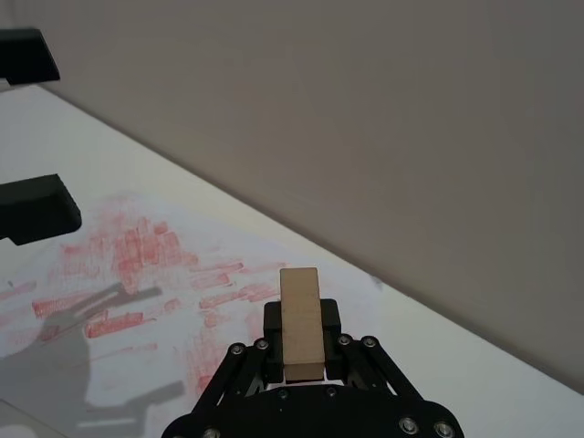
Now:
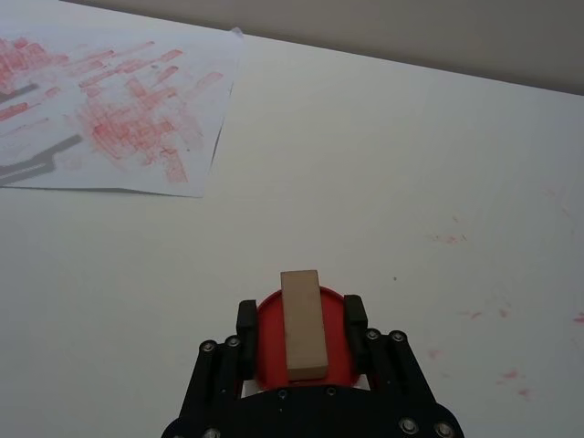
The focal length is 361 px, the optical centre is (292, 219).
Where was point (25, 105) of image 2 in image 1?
[140, 316]
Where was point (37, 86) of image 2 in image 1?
[160, 292]
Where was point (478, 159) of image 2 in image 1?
out of view
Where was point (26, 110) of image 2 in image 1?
[138, 324]
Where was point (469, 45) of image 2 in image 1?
out of view
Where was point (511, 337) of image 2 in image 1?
out of view
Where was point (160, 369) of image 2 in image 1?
out of view
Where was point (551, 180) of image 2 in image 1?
out of view
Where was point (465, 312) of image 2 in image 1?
out of view
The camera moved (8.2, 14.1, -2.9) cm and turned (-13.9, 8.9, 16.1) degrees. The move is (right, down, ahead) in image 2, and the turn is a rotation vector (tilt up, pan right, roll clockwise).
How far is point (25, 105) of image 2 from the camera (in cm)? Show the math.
In image 1: (140, 316)
Lens distortion: small
Without the rotation = (140, 316) rotated by (13.9, -8.9, -16.1) degrees = (102, 278)
Shift in y = 278 - 105 = 173 px
Pixels from centre = 278 - 219 = 59 px
Depth = (focal length * move down - pixels from centre * move ahead) / shift = (361 * 14.1 - 59 * (-2.9)) / 173 = (5090.1 - (-171.1)) / 173 = 5261.2 / 173 = 30.4 cm
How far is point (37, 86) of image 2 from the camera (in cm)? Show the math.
In image 1: (160, 292)
Lens distortion: small
Without the rotation = (160, 292) rotated by (13.9, -8.9, -16.1) degrees = (113, 249)
Shift in y = 249 - 86 = 163 px
Pixels from centre = 249 - 219 = 30 px
Depth = (focal length * move down - pixels from centre * move ahead) / shift = (361 * 14.1 - 30 * (-2.9)) / 163 = (5090.1 - (-87)) / 163 = 5177.1 / 163 = 31.8 cm
